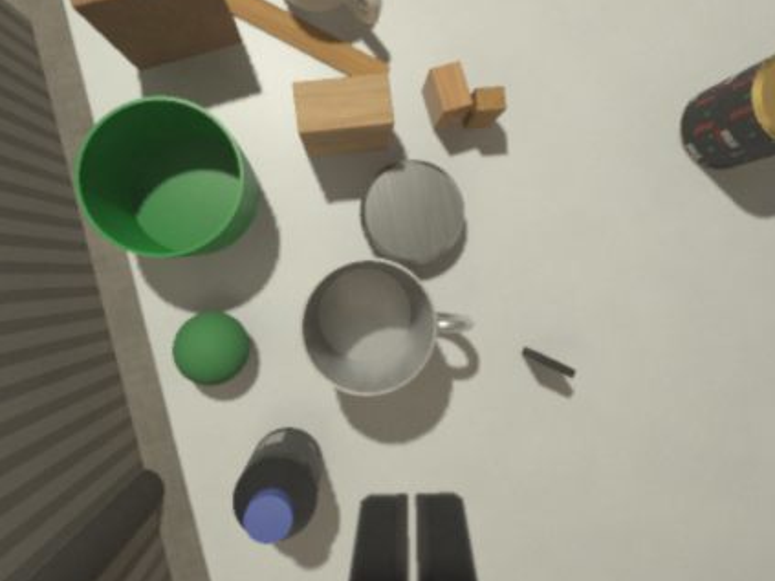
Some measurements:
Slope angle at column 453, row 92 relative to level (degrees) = 0°
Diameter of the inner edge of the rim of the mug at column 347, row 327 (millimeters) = 86 mm
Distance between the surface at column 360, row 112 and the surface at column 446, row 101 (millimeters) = 77 mm
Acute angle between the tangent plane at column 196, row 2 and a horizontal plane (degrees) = 90°
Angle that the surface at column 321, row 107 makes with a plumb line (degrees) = 90°
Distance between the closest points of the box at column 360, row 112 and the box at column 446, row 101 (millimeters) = 37 mm
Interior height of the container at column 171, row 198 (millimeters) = 86 mm
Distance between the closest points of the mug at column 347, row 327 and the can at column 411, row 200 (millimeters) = 8 mm
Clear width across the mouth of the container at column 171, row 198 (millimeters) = 104 mm
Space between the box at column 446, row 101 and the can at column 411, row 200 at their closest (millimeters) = 34 mm
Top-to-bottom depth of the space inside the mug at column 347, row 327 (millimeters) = 114 mm
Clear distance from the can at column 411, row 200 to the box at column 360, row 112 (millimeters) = 17 mm
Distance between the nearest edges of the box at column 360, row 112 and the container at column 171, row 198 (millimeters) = 41 mm
